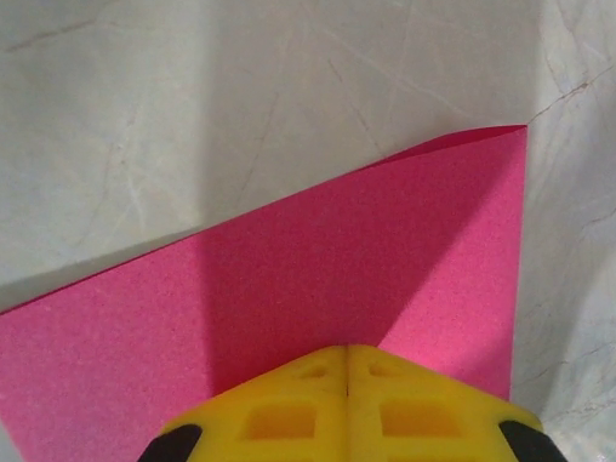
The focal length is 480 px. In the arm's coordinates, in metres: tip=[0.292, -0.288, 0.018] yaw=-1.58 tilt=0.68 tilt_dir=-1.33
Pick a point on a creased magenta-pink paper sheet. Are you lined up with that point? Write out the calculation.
Creased magenta-pink paper sheet: pixel (393, 256)
Spot straight below the gripper: (341, 368)
Gap right in the picture ≈ 0.010 m
Gap up in the picture ≈ 0.022 m
Picture right, in the arm's axes = (cos(yaw), sin(yaw)) = (cos(-1.58), sin(-1.58)) = (-0.009, -1.000)
Picture up, in the arm's axes = (-sin(yaw), cos(yaw)) = (1.000, -0.009)
Move = gap right * picture right + gap up * picture up = 0.010 * (-0.009, -1.000) + 0.022 * (1.000, -0.009) = (0.022, -0.010) m
Target = tip + move = (0.292, -0.288) + (0.022, -0.010) = (0.314, -0.298) m
Distance to move = sqrt(0.022^2 + (-0.010)^2) = 0.024 m
Lined up (within 0.02 m)? 0.024 >= 0.02, so no
